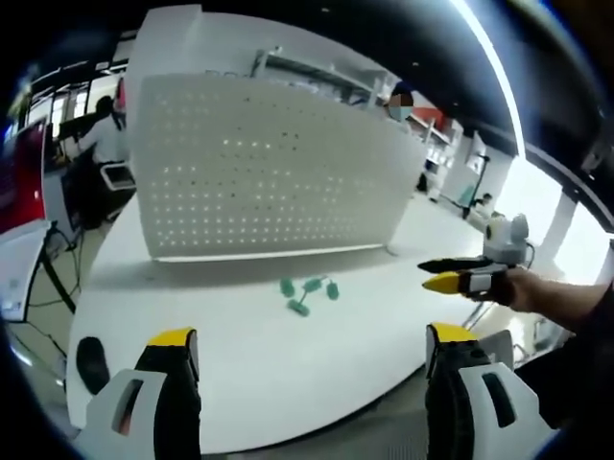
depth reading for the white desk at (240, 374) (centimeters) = 23.4
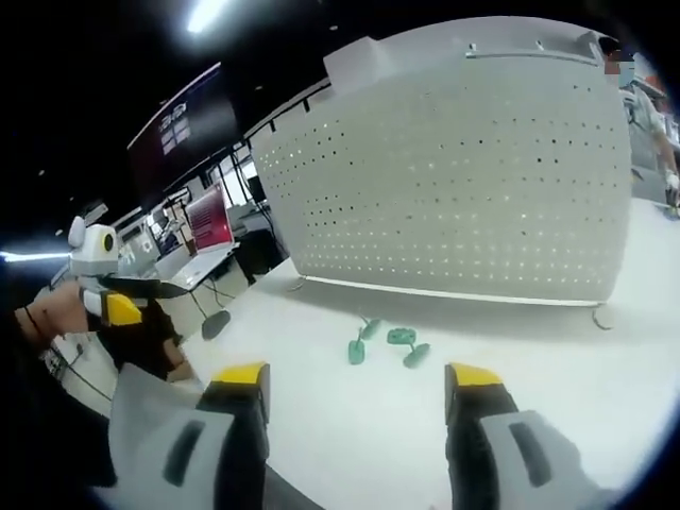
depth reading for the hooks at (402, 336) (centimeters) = 32.9
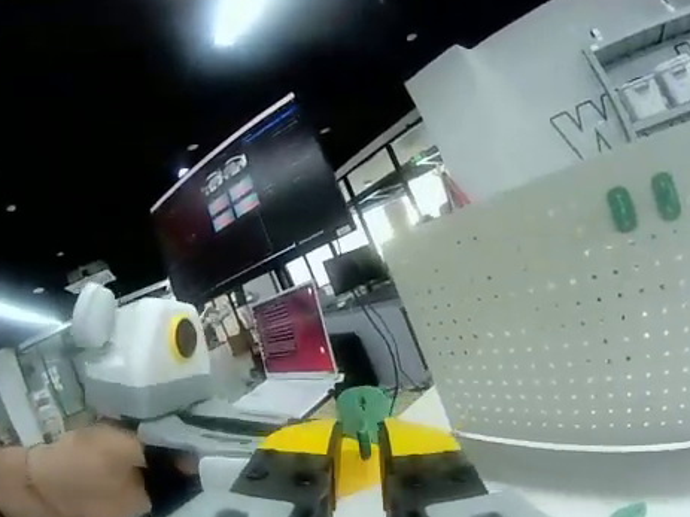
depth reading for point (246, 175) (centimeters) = 71.3
